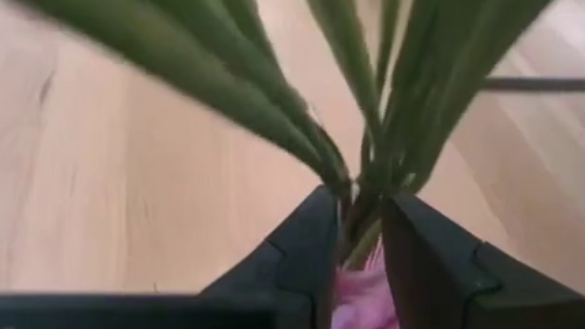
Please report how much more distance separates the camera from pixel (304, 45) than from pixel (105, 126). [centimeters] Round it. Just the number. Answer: 5
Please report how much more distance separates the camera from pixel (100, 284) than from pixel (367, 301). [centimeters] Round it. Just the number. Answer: 8
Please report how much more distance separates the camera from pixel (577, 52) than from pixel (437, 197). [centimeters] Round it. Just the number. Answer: 8
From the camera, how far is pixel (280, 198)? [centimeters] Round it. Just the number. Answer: 24
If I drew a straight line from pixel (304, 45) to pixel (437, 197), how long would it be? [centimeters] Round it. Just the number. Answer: 15
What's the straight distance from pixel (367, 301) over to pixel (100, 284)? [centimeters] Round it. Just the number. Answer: 13
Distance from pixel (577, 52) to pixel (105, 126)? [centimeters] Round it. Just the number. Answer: 34
